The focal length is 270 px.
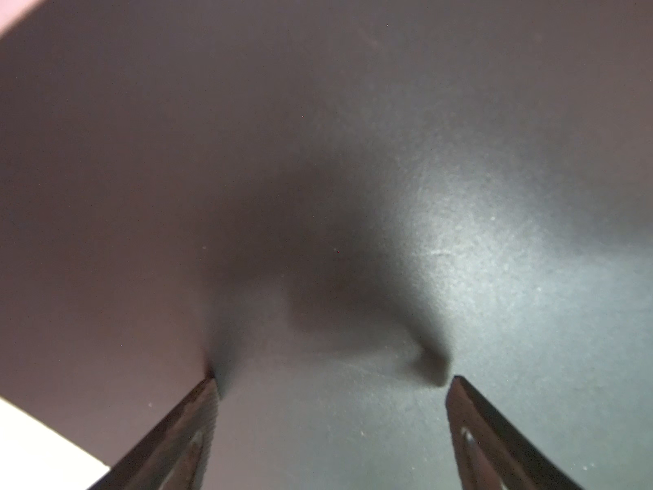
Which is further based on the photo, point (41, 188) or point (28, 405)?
point (28, 405)

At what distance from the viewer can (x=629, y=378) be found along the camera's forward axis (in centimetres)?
10.3

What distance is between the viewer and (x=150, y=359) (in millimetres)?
89

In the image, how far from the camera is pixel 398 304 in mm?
85

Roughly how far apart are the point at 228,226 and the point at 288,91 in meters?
0.034

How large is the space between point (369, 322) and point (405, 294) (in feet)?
0.047

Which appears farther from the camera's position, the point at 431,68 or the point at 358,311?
the point at 358,311

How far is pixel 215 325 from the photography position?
0.278 ft

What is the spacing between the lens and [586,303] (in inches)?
3.45

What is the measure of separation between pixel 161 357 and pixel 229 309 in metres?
0.029

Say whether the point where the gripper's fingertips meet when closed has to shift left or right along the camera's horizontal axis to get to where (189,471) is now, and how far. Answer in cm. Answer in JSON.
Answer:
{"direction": "left", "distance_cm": 3.9}

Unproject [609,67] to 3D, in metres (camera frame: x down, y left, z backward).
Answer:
(-0.037, -0.064, -0.061)

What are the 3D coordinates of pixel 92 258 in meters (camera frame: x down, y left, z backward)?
(0.003, 0.063, -0.074)

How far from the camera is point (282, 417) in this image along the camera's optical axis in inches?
4.06

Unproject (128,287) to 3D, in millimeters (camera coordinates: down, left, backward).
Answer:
(11, 56, -78)

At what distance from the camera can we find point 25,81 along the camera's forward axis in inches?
2.26

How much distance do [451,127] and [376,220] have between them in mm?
27

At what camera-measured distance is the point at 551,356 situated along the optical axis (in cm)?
9.7

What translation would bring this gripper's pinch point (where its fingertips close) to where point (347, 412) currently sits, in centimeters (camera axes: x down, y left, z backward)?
(0.9, -0.8, -0.9)

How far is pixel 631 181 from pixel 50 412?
0.192 m

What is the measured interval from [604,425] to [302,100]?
0.545 ft

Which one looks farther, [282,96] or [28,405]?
[28,405]

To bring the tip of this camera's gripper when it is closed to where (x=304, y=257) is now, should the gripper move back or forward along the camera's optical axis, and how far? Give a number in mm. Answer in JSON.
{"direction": "back", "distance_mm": 18}

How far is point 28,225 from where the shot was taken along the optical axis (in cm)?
7.0

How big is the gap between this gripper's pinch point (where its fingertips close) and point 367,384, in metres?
0.016
